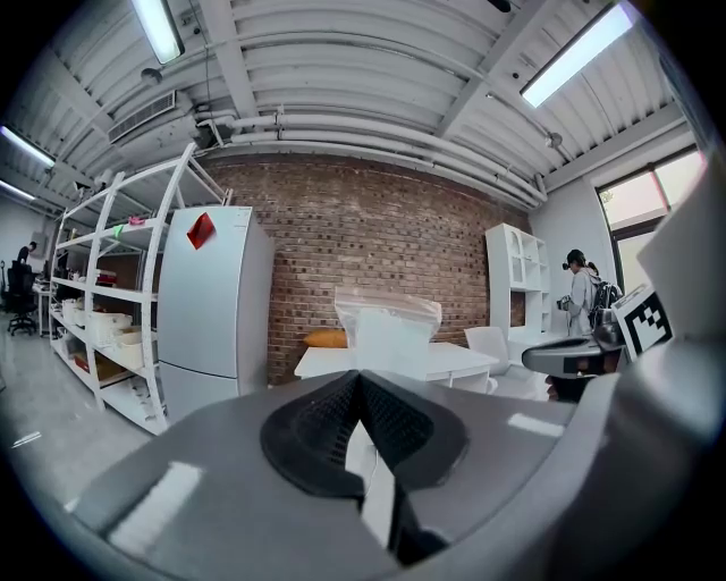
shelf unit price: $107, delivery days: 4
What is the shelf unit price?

$107

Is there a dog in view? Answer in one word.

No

How far from the camera would you say the bag at (386, 328) is in m? Number only.

0.13

how far away is the bag at (386, 328) from the surface at (286, 339)
I need it in m. Number only.

1.34

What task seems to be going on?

Handling a clear plastic bag

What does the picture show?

A fisheye view from a gripper holding up a clear plastic bag in a room with a brick wall, a fridge, white shelves and a person standing near a window.

For the surface at (221, 356) and the surface at (266, 173), whose distance to the camera is larger?

surface at (266, 173)

